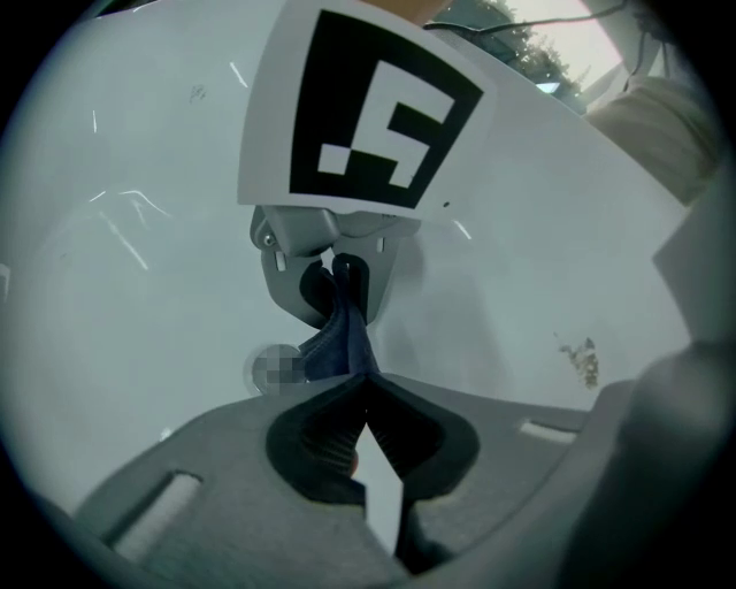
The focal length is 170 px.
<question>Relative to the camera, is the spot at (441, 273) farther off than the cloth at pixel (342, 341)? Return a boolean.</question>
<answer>True</answer>
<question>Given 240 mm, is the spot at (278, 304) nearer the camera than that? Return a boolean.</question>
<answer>True</answer>
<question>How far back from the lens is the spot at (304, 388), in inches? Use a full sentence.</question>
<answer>The depth of the spot at (304, 388) is 2.6 in.</answer>
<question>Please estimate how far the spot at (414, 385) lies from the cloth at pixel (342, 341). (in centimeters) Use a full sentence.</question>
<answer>A straight line from the spot at (414, 385) to the cloth at pixel (342, 341) would be 7.3 cm long.</answer>
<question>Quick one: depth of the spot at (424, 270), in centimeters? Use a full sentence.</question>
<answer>The estimated depth of the spot at (424, 270) from the camera is 23.3 cm.</answer>
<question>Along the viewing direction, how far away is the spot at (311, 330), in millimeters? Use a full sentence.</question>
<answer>In this image, the depth of the spot at (311, 330) is roughly 218 mm.</answer>
